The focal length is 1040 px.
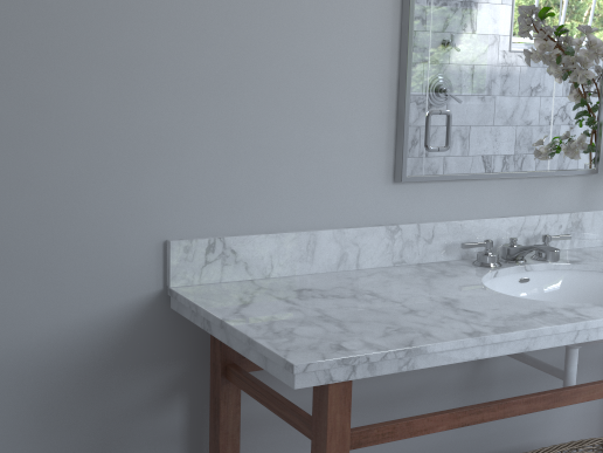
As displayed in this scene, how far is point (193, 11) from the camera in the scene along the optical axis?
2350 millimetres

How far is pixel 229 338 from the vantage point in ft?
7.04

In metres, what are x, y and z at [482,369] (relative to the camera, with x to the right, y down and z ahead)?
(0.52, 0.41, 2.93)

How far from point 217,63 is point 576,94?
1081 millimetres

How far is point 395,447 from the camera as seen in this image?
9.30ft

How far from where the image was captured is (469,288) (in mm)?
2484

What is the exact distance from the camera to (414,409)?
2.84 m

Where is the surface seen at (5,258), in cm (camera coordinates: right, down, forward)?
(-62, 7, 226)

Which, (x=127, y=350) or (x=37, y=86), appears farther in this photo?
(x=127, y=350)

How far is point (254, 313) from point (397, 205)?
2.09 feet

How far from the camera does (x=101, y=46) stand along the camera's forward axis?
2271 mm

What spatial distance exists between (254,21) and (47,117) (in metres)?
0.52

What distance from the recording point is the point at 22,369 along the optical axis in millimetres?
2315

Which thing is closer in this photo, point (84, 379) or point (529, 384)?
point (84, 379)

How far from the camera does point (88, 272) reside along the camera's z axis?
7.69 ft

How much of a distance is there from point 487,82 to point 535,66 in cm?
17

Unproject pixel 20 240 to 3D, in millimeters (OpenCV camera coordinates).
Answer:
(-591, 30, 2266)

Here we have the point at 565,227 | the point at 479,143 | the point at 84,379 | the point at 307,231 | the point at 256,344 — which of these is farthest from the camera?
the point at 565,227

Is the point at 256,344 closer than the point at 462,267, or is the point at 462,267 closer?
the point at 256,344

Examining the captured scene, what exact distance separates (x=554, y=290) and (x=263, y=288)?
34.0 inches

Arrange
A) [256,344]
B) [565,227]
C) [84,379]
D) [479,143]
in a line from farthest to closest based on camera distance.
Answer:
[565,227] → [479,143] → [84,379] → [256,344]

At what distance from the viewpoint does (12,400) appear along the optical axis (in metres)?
2.32

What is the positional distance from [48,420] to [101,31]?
34.0 inches
